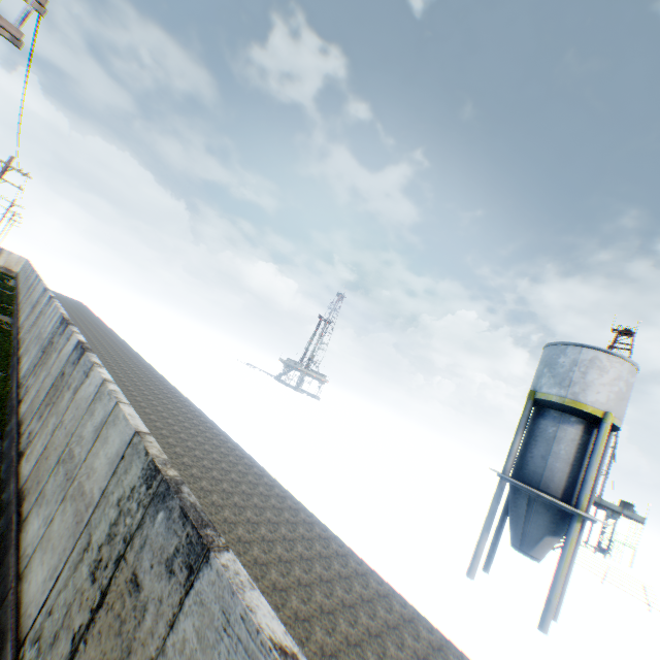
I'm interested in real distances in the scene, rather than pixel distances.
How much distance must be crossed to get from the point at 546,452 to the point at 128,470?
718 inches

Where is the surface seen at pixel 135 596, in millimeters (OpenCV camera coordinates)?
(-1886, 2586, 3201)

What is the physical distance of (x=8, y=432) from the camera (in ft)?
31.6

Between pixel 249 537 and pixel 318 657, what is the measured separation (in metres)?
4.19

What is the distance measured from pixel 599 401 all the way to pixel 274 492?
52.2 ft

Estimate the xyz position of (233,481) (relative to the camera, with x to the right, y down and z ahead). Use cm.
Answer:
(-425, 667, 1456)

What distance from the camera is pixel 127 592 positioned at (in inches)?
130

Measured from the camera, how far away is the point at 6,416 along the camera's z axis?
35.6 ft

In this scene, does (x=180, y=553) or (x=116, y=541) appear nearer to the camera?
(x=180, y=553)

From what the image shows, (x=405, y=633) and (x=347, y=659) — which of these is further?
(x=405, y=633)

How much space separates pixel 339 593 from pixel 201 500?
18.0 feet

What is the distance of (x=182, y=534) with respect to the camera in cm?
315

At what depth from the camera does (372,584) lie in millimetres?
11383

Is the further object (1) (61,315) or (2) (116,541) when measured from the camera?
(1) (61,315)

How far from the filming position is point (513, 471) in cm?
1734

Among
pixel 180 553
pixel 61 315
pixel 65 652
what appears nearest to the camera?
pixel 180 553

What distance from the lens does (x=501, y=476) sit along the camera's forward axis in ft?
55.5

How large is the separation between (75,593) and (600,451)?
19141mm

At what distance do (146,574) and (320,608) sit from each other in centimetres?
781

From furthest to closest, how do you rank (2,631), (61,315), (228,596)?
(61,315), (2,631), (228,596)

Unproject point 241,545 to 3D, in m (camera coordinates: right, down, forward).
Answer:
(-2.72, 6.62, 10.16)

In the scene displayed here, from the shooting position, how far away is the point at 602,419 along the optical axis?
1541 cm

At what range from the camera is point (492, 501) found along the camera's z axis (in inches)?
660
